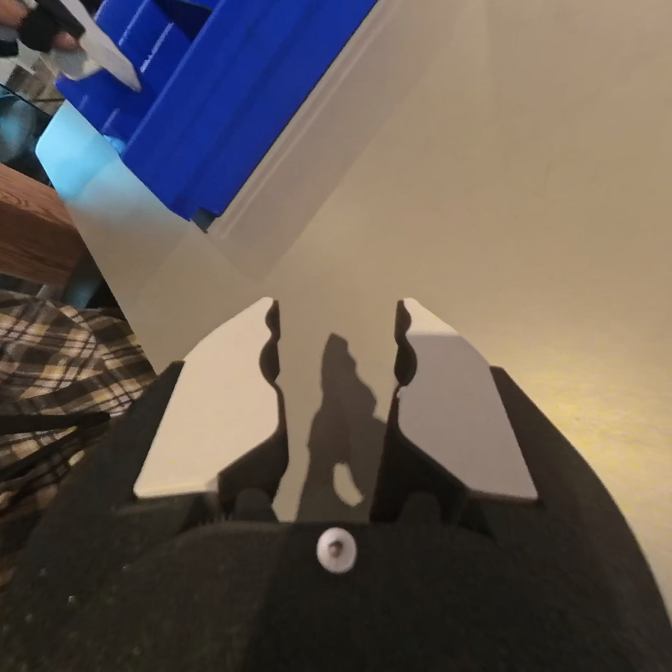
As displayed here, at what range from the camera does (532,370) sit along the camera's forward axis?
0.598 ft

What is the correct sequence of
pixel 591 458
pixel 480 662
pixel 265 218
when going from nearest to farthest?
pixel 480 662 → pixel 591 458 → pixel 265 218

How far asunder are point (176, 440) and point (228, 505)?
17 mm

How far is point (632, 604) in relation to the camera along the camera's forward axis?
1.91 inches

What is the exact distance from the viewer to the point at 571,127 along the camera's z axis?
19.6 centimetres

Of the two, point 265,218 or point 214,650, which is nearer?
point 214,650

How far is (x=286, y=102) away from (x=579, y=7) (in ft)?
0.736

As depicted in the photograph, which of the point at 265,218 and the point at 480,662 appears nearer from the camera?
the point at 480,662

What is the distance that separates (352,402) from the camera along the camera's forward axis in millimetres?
226

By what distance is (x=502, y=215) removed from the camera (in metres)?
0.205

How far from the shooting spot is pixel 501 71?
223 mm

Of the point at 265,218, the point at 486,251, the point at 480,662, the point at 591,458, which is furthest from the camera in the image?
the point at 265,218

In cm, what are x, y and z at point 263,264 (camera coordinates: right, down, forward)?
(-6.5, -6.5, 28.9)

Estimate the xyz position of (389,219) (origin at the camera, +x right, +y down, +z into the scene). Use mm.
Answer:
(41, -89, 241)

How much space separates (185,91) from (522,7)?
0.824 feet

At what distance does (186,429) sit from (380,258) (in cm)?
19.5

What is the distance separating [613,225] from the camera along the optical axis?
177 mm

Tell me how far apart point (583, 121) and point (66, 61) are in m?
0.452

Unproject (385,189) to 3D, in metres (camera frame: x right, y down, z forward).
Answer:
(0.039, -0.114, 0.247)

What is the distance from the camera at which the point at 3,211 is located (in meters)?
0.644

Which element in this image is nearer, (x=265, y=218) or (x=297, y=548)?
(x=297, y=548)

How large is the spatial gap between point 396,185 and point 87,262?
0.535 meters

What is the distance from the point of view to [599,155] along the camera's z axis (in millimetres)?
186
